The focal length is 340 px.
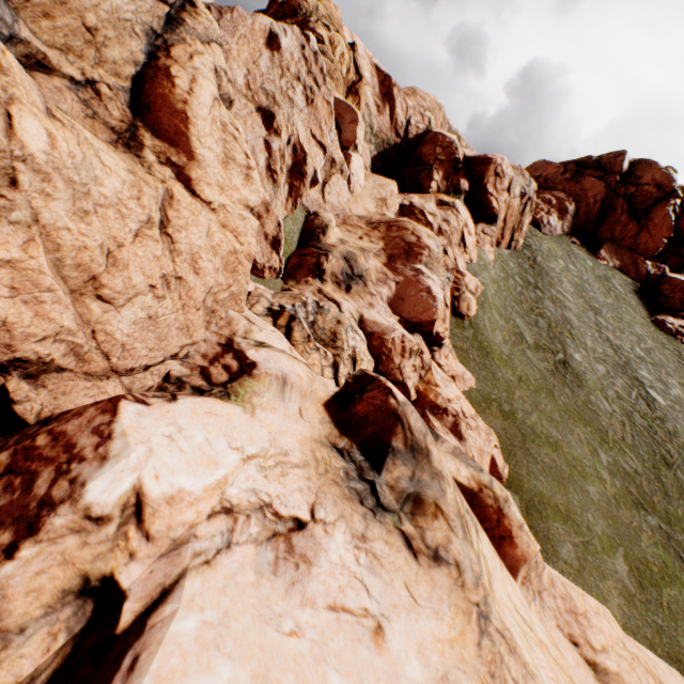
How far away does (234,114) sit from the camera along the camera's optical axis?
10500 mm

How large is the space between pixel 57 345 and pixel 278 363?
4.12 m

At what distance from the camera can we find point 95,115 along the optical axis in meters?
6.55

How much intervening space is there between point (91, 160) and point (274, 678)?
7890 mm

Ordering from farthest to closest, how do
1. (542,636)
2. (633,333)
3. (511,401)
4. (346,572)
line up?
(633,333)
(511,401)
(542,636)
(346,572)

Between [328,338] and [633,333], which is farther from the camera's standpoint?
[633,333]

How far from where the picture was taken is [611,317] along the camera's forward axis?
3014cm

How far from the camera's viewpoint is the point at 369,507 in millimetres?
7340

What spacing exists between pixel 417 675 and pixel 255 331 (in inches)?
282

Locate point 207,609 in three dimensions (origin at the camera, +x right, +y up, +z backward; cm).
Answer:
(-165, -329, -420)

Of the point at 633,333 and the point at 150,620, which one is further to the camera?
the point at 633,333

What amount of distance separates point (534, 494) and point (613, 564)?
4358 mm

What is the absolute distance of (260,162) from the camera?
1134 centimetres

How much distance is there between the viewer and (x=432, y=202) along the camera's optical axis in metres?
22.4

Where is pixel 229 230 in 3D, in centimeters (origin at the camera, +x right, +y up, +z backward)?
(-275, 272, -834)

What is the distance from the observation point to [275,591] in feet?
16.7

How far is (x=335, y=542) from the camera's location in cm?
609

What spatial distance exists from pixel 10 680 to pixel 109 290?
17.4 feet

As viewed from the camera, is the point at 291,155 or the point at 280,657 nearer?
the point at 280,657

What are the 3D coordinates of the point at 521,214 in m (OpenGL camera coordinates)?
(14.41, 10.28, -27.53)

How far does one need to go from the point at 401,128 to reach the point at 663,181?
34260mm

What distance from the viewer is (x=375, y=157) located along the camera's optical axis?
24.1m

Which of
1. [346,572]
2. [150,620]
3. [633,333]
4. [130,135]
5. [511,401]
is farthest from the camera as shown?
[633,333]
